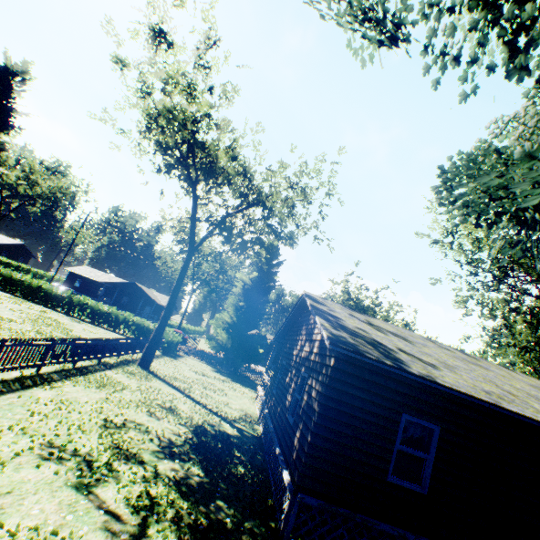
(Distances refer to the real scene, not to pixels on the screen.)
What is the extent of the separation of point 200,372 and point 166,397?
35.3ft

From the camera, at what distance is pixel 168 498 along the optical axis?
6431mm

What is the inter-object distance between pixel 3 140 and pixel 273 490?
3821cm

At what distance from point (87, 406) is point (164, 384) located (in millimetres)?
6855

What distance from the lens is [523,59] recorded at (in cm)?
695

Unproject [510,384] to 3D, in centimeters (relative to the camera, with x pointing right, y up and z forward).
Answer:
(775, -371, 915)

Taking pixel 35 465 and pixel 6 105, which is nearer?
pixel 35 465

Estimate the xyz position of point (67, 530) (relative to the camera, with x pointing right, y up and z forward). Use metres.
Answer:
(-3.37, -4.34, 4.80)

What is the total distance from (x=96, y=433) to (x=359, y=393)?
7.47 metres

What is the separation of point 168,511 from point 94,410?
5258mm

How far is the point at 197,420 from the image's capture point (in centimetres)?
1241

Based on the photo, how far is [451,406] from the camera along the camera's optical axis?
738 cm

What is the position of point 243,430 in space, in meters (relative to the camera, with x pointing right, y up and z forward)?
(-1.24, -7.49, 13.42)

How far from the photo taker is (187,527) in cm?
584

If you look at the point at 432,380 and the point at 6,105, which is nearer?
the point at 432,380

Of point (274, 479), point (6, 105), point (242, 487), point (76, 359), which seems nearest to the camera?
point (242, 487)

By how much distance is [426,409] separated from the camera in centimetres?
731

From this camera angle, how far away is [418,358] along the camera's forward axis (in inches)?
311

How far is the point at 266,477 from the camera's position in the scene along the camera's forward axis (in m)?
9.40

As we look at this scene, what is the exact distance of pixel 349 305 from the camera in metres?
55.6

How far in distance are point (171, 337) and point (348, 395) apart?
963 inches

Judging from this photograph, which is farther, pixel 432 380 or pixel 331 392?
pixel 331 392

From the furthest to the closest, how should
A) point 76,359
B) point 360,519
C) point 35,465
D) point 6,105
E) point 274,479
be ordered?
point 6,105, point 76,359, point 274,479, point 360,519, point 35,465
